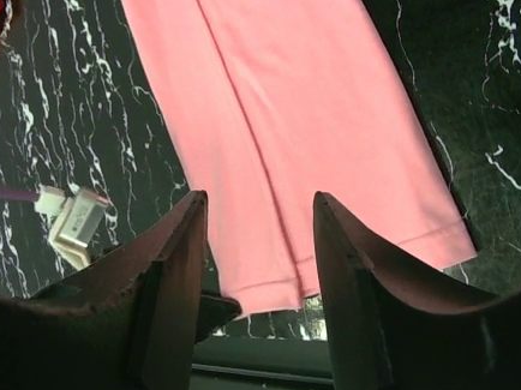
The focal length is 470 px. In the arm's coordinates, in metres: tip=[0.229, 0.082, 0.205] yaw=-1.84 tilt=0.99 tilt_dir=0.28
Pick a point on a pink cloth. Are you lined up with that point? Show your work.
Pink cloth: at (279, 91)
Spot straight below the gripper: (452, 149)
Gap right in the image: about -0.132 m
Gap up in the image: about 0.038 m
Image right, in the arm's axes = (cos(yaw), sin(yaw)) = (cos(-1.84), sin(-1.84)) = (-0.266, -0.964)
Image up, in the arm's axes = (-sin(yaw), cos(yaw)) = (0.964, -0.266)
Move = gap right * image right + gap up * image up = -0.132 * (-0.266, -0.964) + 0.038 * (0.964, -0.266) = (0.072, 0.117) m
Target = tip + move = (0.229, 0.082) + (0.072, 0.117) = (0.301, 0.199) m
Length of the move = sqrt(0.072^2 + 0.117^2) = 0.137 m
Lined up (within 0.02 m)? 0.137 >= 0.02, so no
